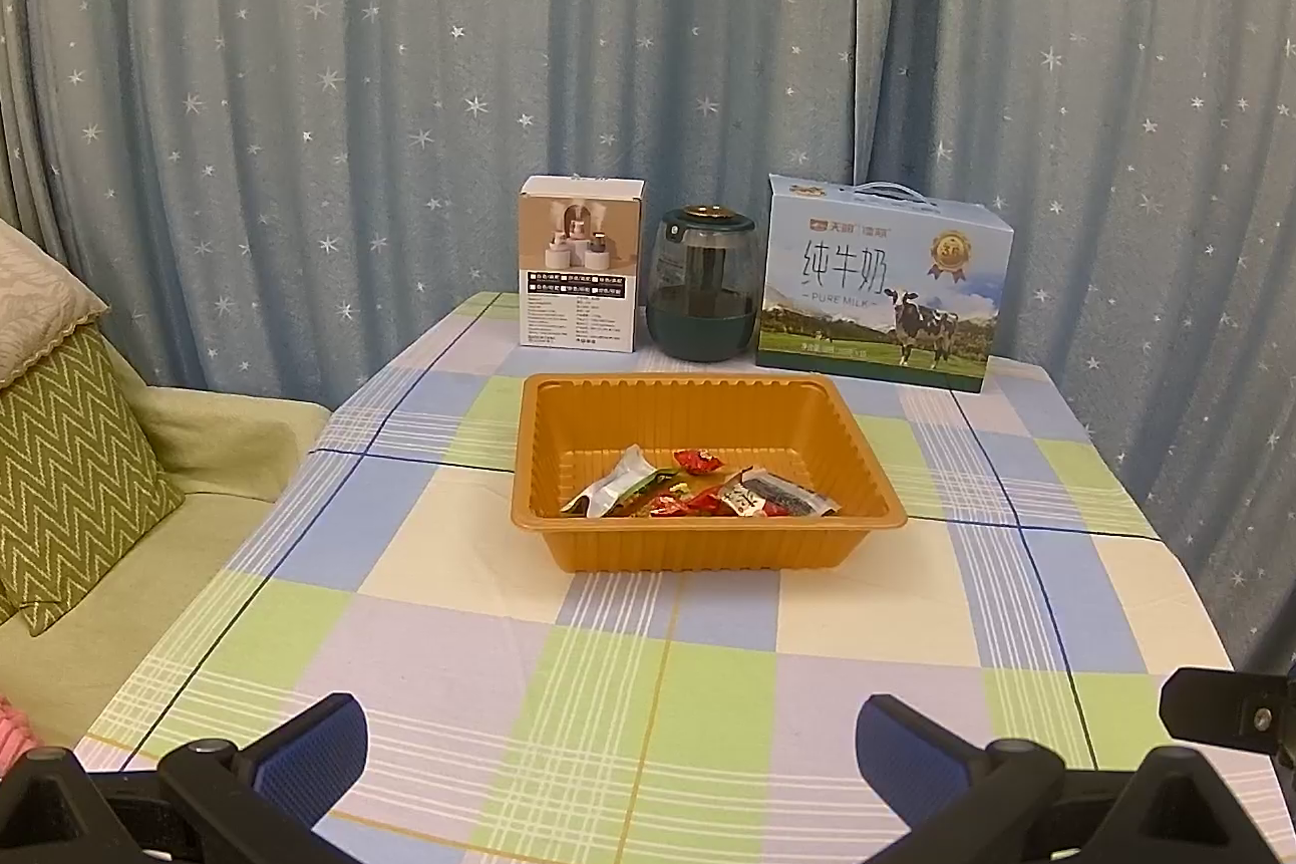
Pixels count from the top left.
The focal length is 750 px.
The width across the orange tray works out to 0.27 m.
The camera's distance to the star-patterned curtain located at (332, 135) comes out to 0.94 m.
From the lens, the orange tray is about 0.52 m away.
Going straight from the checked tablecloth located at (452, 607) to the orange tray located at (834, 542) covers 0.27 m.
